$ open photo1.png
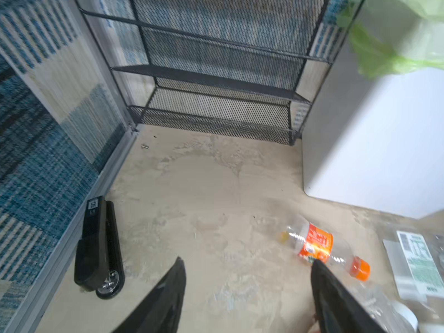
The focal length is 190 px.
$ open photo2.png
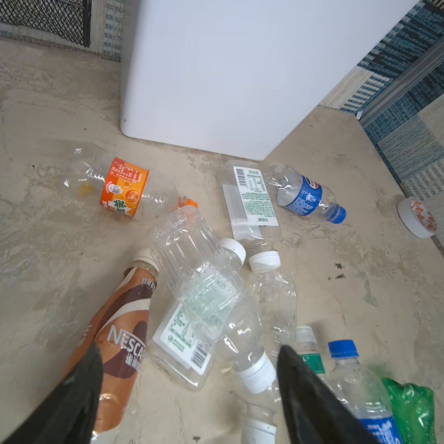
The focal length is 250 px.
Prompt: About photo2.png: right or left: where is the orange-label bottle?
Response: Left.

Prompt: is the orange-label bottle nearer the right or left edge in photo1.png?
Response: Right.

